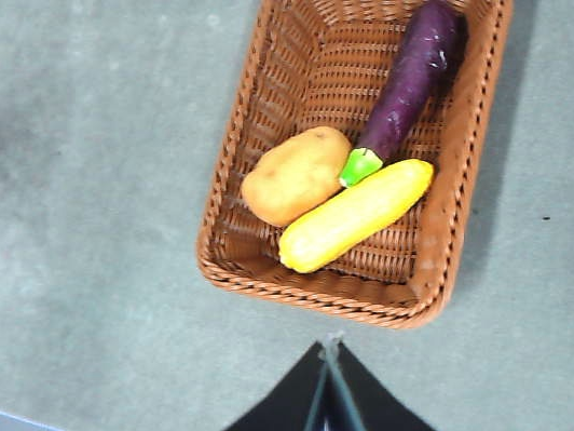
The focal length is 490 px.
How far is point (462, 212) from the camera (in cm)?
33.5
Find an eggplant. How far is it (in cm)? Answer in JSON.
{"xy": [411, 77], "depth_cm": 36.2}
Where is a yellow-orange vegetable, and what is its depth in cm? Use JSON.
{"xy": [355, 214], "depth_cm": 35.7}
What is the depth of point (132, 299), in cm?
43.8
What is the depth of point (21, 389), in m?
0.444
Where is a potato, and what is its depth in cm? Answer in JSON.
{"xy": [296, 174], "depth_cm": 35.2}
